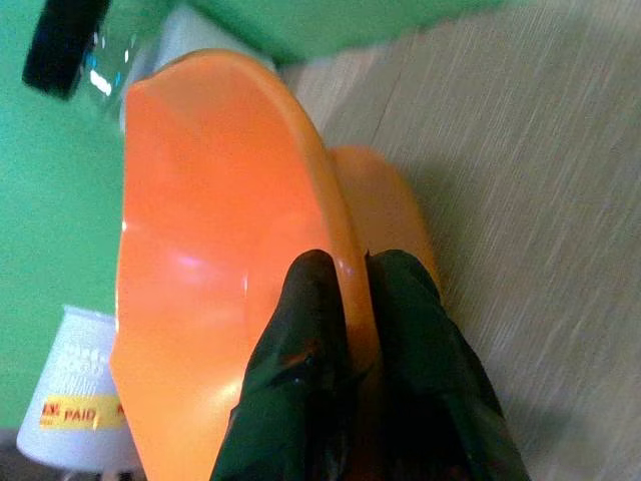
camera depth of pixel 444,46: 17.7 cm
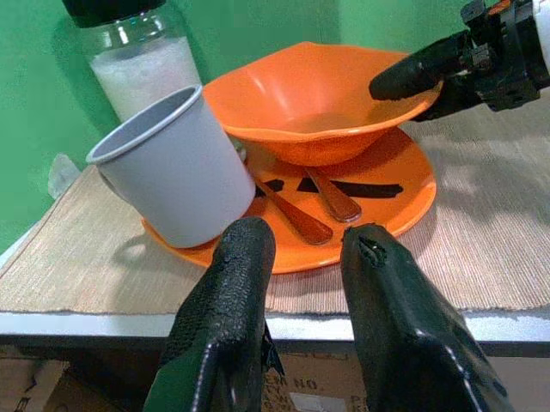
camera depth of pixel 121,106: 37.8 cm
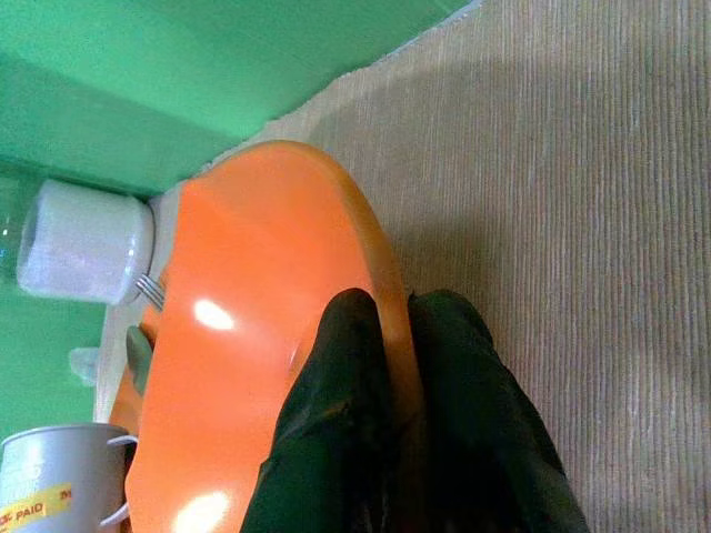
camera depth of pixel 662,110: 10.3 cm
